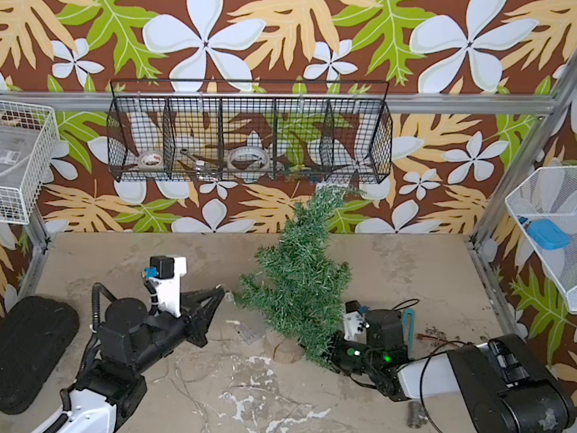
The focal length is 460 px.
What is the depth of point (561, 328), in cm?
96.0
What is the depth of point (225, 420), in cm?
91.7
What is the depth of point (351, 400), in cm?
94.5
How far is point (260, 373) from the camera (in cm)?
98.3
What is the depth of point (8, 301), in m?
1.101
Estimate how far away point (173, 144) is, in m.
1.018
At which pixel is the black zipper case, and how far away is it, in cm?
(20, 328), 97.8 cm
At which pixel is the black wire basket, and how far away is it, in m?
(189, 131), 1.018 m
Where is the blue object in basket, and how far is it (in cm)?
(542, 230), 87.9 cm
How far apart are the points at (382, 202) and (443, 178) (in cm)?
15.3
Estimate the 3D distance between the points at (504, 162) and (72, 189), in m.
1.058
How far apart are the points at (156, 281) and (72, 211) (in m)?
0.642
